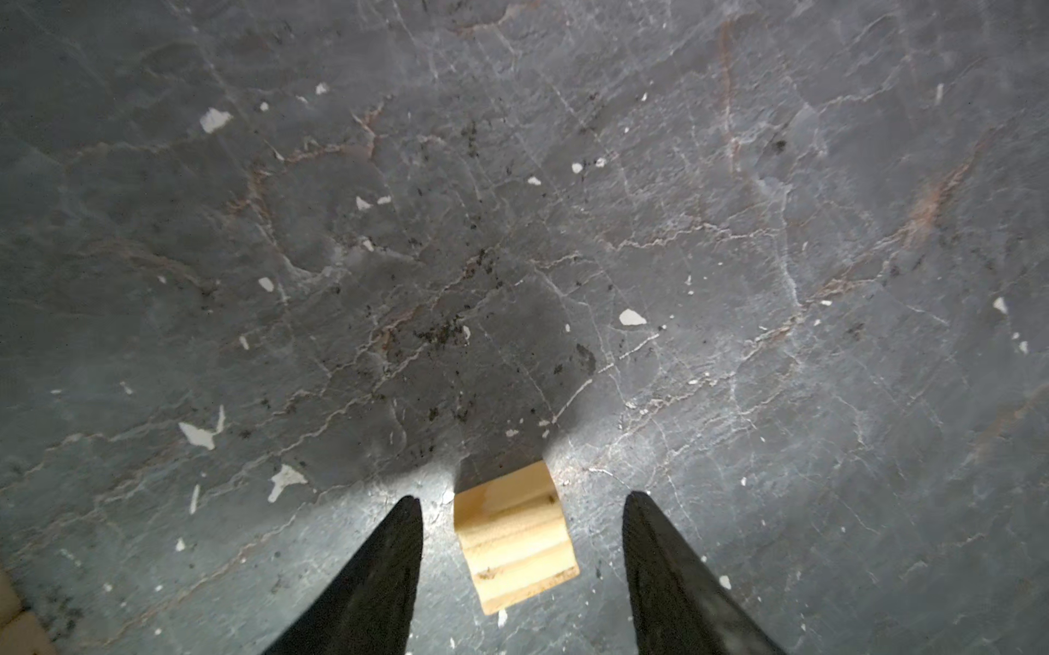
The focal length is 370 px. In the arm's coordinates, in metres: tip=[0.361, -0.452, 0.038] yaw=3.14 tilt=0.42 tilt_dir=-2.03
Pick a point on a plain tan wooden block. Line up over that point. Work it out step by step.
Plain tan wooden block: at (511, 530)
Spot straight below the gripper: (514, 498)
Gap right in the image ≈ -0.001 m
Gap up in the image ≈ -0.008 m
Image right, in the arm's axes = (cos(yaw), sin(yaw)) = (cos(3.14), sin(3.14)) = (-1.000, 0.002)
Image up, in the arm's axes = (-sin(yaw), cos(yaw)) = (-0.002, -1.000)
Move = gap right * image right + gap up * image up = -0.001 * (-1.000, 0.002) + (-0.008) * (-0.002, -1.000) = (0.001, 0.008) m
Target = tip + move = (0.361, -0.452) + (0.001, 0.008) = (0.362, -0.444) m
Length of the move = sqrt(0.001^2 + 0.008^2) = 0.008 m
Lined up before the move (within 0.02 m)? 0.008 < 0.02, so yes
